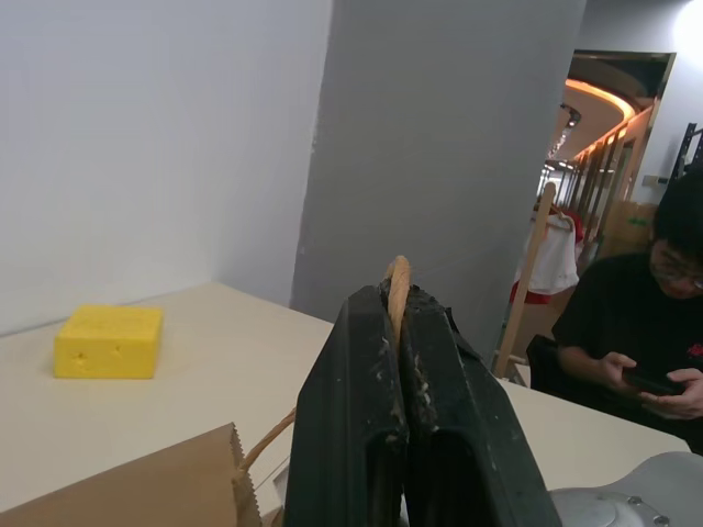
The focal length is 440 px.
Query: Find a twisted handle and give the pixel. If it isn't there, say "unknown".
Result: [398, 288]
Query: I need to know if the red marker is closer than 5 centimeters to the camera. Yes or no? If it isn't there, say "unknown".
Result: unknown
